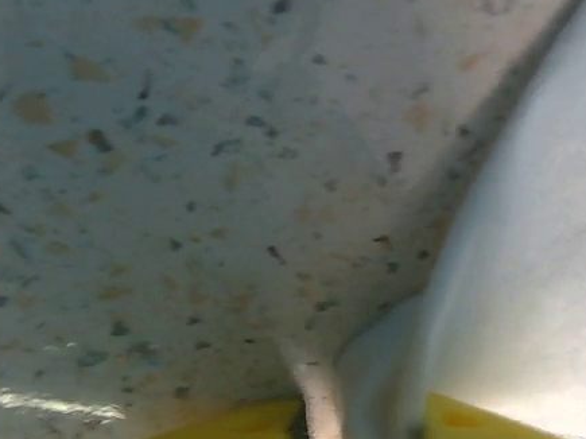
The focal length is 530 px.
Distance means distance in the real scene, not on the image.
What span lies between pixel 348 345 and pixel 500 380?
32 millimetres

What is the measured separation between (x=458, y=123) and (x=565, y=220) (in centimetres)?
2.7

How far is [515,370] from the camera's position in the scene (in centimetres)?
9.2

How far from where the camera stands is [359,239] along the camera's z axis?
7.4 centimetres

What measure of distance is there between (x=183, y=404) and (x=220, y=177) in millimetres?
38

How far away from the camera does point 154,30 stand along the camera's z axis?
0.056 meters

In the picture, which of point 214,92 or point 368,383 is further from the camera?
point 368,383

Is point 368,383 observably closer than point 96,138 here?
No

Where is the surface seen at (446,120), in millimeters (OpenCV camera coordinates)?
(20, -13, 67)

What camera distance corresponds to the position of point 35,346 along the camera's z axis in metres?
0.072

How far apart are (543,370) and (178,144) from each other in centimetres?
7.8

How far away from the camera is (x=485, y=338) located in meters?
0.086

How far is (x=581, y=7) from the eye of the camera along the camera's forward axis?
63 mm

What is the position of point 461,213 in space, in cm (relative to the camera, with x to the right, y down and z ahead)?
(2.5, -0.1, 7.5)

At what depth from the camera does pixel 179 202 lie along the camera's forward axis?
0.217 feet

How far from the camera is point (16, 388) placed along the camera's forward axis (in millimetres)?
75

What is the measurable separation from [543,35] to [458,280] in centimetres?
3.7

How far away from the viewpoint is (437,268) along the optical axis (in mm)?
79

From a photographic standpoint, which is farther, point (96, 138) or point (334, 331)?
point (334, 331)

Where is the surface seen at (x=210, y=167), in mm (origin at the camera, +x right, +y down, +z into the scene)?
(-10, -6, 65)
